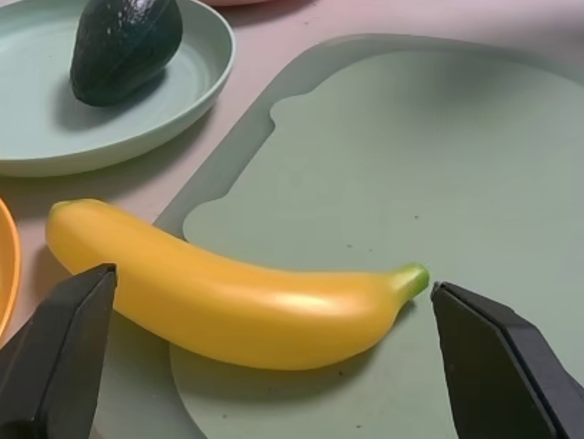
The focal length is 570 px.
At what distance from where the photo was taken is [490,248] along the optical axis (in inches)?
9.68

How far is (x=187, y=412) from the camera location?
18.6 cm

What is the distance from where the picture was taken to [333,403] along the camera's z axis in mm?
189

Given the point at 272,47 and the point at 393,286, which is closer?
the point at 393,286

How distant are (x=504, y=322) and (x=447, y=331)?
1.8 cm

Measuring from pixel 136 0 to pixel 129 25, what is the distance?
15mm

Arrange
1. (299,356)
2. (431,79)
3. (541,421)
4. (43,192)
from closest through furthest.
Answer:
(541,421) < (299,356) < (43,192) < (431,79)

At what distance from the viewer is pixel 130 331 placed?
8.23 inches

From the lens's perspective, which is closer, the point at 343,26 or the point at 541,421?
the point at 541,421

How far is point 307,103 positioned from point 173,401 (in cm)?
19.6

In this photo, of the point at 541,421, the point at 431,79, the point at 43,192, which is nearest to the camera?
the point at 541,421

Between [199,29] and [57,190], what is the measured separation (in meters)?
0.15

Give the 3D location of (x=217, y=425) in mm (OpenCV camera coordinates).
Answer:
(-25, 69, 182)

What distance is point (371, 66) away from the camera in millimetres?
358

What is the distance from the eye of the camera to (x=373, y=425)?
183 mm

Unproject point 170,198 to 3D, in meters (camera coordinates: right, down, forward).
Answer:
(-0.059, -0.010, 0.269)

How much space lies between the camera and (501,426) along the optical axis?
0.314 feet

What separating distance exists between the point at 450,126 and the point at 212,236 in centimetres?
14.6

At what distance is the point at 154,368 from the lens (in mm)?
199

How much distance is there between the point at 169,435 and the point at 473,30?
0.33 metres

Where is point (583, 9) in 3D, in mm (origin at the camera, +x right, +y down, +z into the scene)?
(196, -141, 415)

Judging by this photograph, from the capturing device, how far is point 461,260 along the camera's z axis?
240 mm

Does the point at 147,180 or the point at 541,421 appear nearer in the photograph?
the point at 541,421
